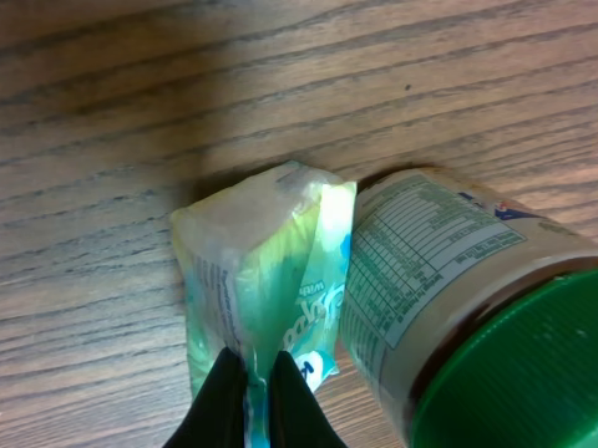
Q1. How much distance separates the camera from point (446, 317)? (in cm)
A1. Estimated at 8.8 centimetres.

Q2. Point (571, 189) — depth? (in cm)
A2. 16.6 centimetres or so.

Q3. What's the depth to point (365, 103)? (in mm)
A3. Around 120 millimetres.

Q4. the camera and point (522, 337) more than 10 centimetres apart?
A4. No.

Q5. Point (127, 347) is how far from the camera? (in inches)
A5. Approximately 5.2 inches.

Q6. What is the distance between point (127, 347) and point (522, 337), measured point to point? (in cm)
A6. About 11.4 centimetres.

